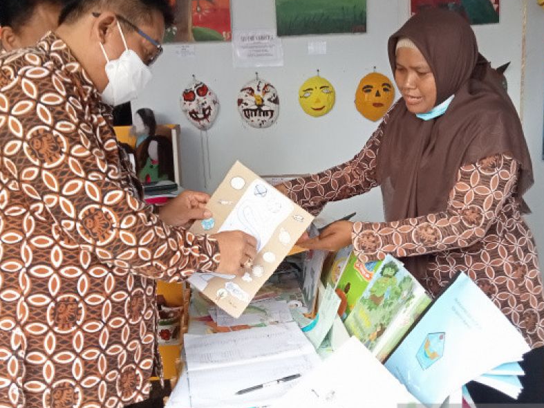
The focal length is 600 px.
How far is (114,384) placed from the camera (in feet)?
4.51

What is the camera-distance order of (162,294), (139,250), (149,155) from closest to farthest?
(139,250) → (162,294) → (149,155)

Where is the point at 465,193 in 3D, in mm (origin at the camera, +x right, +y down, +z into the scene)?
(484, -27, 1509)

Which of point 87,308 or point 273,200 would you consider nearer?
point 87,308

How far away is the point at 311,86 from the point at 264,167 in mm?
541

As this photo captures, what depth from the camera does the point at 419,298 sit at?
1.30 meters

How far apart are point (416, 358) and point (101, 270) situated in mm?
686

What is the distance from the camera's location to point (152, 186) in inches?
116

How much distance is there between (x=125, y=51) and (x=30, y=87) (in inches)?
10.0

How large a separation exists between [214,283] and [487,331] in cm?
74

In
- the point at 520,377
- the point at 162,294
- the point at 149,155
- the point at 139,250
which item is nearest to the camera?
the point at 139,250

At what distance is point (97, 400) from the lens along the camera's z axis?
1352 mm

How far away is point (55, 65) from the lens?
1.23 m

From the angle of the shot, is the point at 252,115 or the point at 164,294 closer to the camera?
the point at 164,294

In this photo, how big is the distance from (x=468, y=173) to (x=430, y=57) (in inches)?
13.0

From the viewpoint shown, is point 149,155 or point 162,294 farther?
point 149,155

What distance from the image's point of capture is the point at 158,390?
10.6 feet

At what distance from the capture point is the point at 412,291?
1337 millimetres

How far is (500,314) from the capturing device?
3.53 ft

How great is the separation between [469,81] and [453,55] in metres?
0.10

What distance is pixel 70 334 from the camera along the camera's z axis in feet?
4.26

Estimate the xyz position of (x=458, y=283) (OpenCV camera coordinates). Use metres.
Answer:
(0.36, 0.15, 1.15)

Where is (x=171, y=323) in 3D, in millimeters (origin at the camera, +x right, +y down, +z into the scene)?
(-348, 414, 2096)
